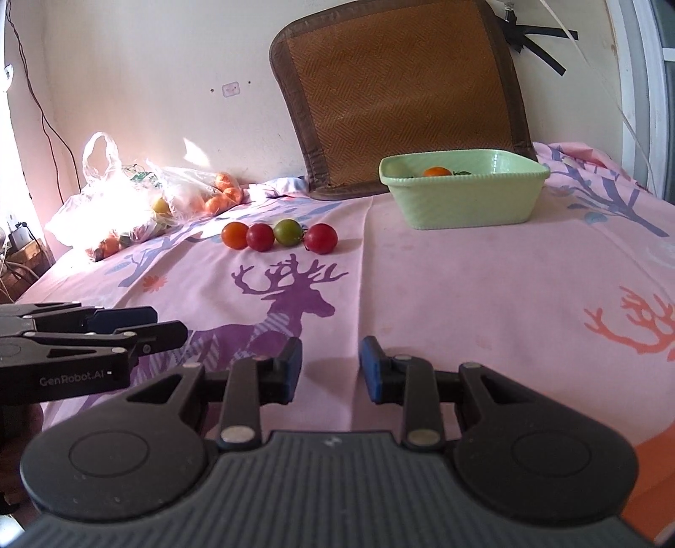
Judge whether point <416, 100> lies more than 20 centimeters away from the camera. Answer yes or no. yes
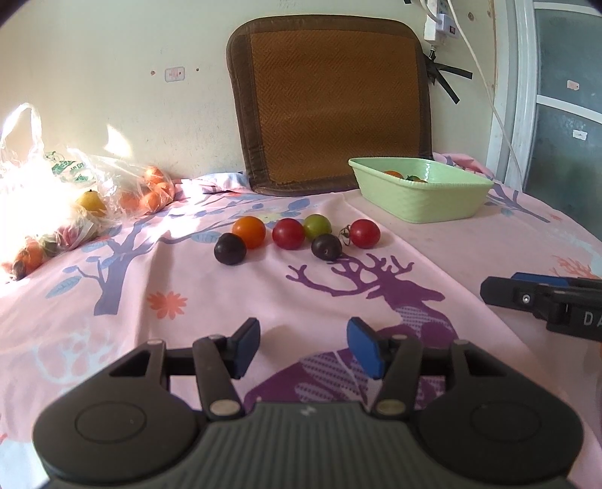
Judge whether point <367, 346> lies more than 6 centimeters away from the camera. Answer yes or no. yes
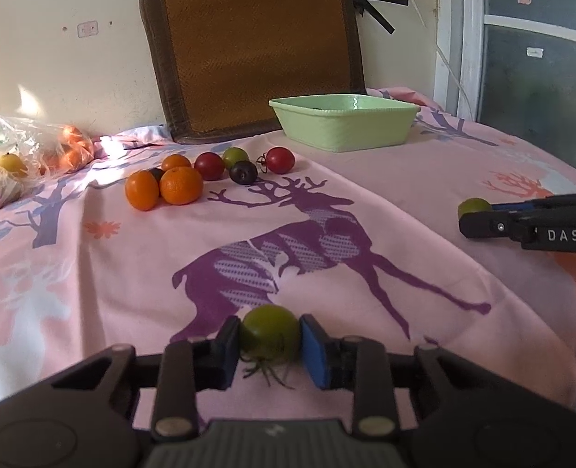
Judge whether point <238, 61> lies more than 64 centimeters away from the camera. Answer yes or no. no
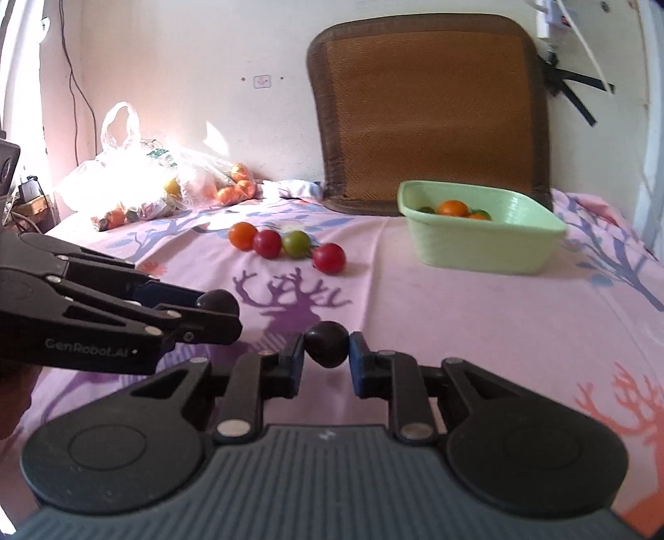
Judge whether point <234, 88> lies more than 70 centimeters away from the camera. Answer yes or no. no
